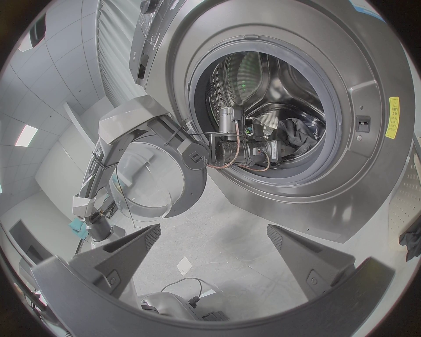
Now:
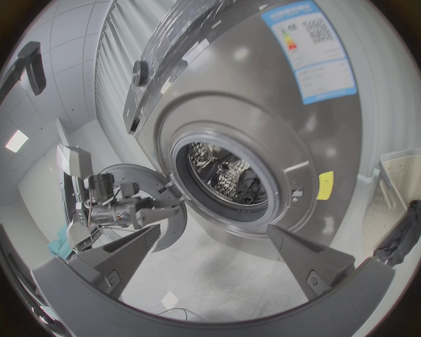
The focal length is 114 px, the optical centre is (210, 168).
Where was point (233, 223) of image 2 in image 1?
[264, 181]
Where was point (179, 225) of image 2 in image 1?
[197, 186]
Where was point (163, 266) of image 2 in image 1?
[179, 232]
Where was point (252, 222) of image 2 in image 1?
[292, 177]
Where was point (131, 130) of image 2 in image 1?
[139, 78]
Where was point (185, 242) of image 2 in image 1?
[202, 207]
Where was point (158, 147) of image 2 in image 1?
[171, 87]
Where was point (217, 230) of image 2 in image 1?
[239, 193]
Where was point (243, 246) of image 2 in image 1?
[268, 212]
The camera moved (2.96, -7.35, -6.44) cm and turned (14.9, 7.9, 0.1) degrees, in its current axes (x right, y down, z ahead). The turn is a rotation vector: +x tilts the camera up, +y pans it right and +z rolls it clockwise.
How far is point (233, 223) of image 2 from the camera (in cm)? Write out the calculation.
In image 1: (264, 181)
Lens distortion: small
With the camera's turn undone = (264, 181) rotated by (-14.9, -7.9, -0.1) degrees = (249, 211)
Disparity in x = 249 − 233 = 16 px
Pixels from centre = 249 − 210 = 39 px
Depth = (focal length × move right − pixels from centre × move ahead) / disparity = (114 × 2.96 − 39 × (-6.44)) / 16 = (337.44 − (-251.16)) / 16 = 588.6 / 16 = 36.8 cm
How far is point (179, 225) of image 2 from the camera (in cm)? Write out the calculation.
In image 1: (197, 186)
Lens distortion: too large to triangulate
Estimated depth ≈ 45.3 cm
